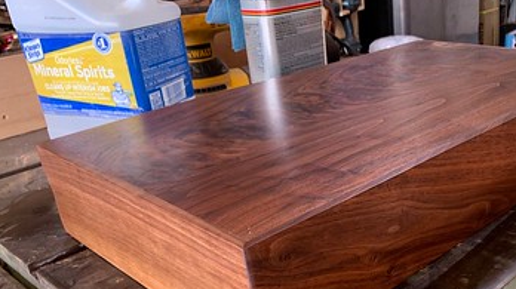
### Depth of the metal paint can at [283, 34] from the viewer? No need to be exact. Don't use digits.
one hundred eighty-two centimetres

